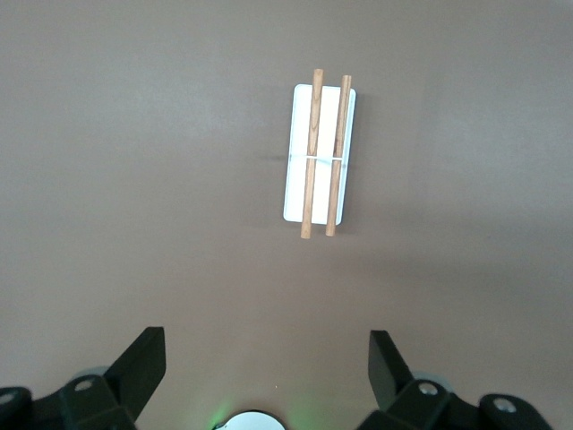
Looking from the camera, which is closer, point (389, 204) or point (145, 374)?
point (145, 374)

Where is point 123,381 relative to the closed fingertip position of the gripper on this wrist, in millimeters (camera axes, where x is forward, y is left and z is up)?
(-48, 46, 8)

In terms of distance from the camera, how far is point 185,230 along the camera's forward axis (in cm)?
65.8

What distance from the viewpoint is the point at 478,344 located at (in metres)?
0.672

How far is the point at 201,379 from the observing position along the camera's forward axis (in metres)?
0.710

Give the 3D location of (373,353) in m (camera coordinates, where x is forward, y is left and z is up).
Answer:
(0.143, -0.035, -0.055)

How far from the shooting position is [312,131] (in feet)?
1.616

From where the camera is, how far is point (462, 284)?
2.146ft

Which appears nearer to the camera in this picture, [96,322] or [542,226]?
[542,226]

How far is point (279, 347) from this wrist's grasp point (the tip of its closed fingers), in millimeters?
561

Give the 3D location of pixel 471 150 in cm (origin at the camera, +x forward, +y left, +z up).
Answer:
(61.1, -32.3, 12.2)

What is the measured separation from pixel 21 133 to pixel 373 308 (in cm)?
73.8

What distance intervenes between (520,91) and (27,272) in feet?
3.213

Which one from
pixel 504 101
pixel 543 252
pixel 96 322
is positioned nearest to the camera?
pixel 504 101

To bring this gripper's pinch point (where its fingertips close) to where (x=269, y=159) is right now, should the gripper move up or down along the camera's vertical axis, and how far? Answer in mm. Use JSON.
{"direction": "up", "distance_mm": 170}

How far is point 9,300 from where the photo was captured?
69.6 centimetres

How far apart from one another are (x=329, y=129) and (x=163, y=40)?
0.328 meters

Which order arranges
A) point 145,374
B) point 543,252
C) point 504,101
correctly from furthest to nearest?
point 543,252
point 504,101
point 145,374

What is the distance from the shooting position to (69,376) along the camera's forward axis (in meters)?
0.722

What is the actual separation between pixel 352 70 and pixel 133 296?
1.937ft

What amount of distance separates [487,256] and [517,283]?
0.080 m

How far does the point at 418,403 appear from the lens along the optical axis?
0.329 ft

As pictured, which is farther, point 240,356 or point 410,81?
point 240,356

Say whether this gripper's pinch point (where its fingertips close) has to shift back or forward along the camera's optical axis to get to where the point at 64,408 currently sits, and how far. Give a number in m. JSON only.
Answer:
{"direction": "back", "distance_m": 0.065}

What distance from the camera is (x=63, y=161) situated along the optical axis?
2.108ft

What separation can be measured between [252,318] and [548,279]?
1.859 ft

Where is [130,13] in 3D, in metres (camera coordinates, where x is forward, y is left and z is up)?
(0.593, 0.274, 0.353)
